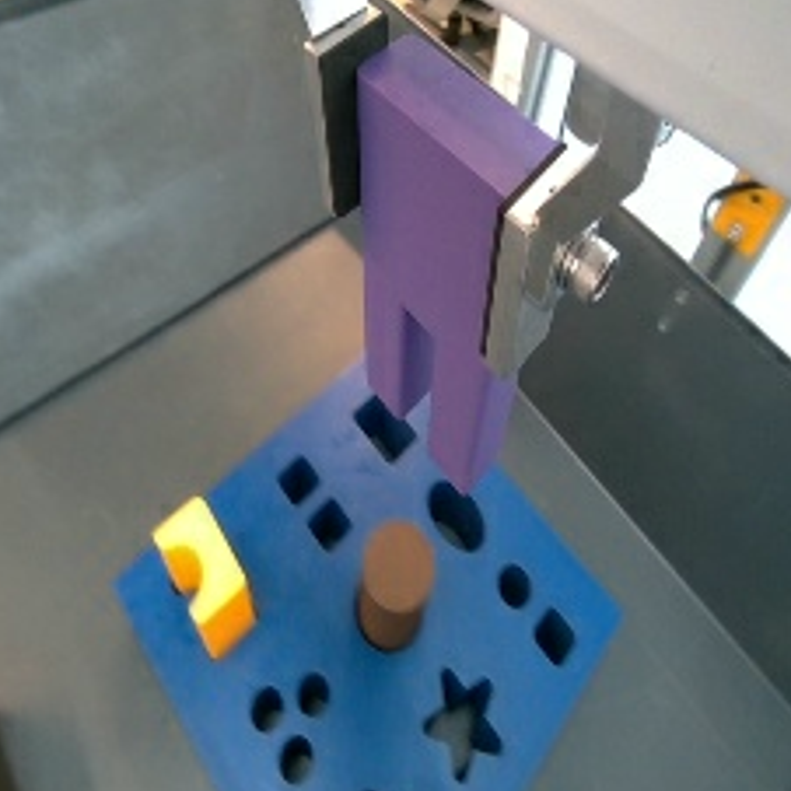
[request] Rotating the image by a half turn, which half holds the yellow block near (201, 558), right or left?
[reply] Right.
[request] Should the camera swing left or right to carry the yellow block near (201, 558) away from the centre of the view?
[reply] Right.
